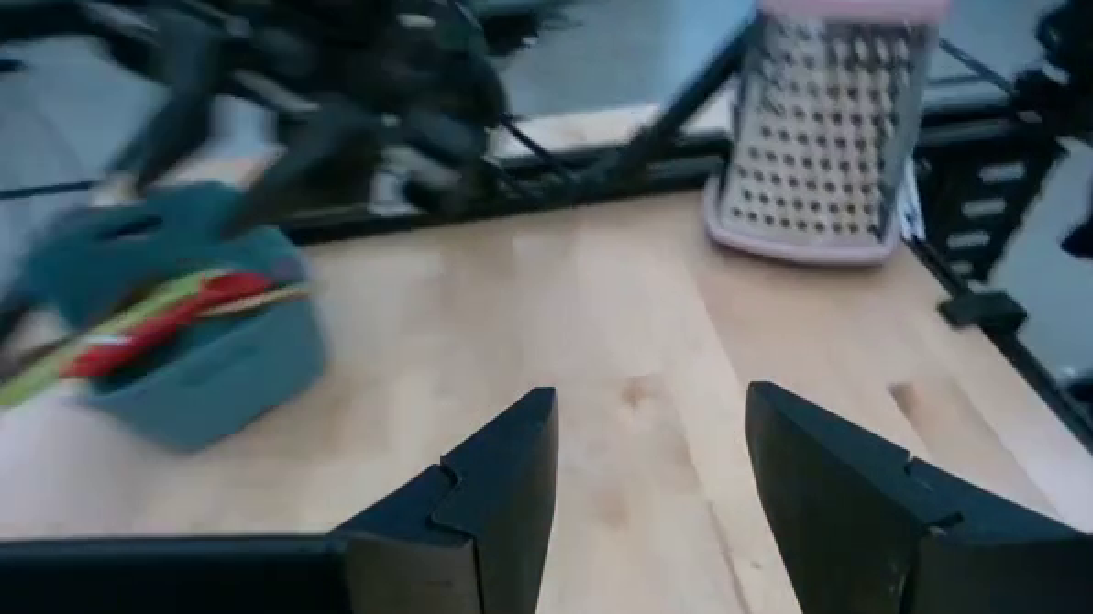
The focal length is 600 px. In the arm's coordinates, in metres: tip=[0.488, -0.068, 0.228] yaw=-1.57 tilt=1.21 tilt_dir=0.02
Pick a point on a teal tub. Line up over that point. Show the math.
Teal tub: pixel (202, 361)
Going straight down, the gripper lands: below the picture
Offset right in the picture ~ -0.243 m
Offset up in the picture ~ 0.164 m
Picture right, in the arm's axes = (cos(yaw), sin(yaw)) = (cos(-1.57), sin(-1.57)) = (0.001, -1.000)
Picture up, in the arm's axes = (-sin(yaw), cos(yaw)) = (1.000, 0.001)
Move = offset right * picture right + offset up * picture up = -0.243 * (0.001, -1.000) + 0.164 * (1.000, 0.001) = (0.164, 0.243) m
New position = tip + move = (0.488, -0.068) + (0.164, 0.243) = (0.652, 0.175) m
Length of the move = sqrt(0.164**2 + 0.243**2) = 0.293 m
Lined up before the move (within 0.02 m)? 0.293 >= 0.02, so no
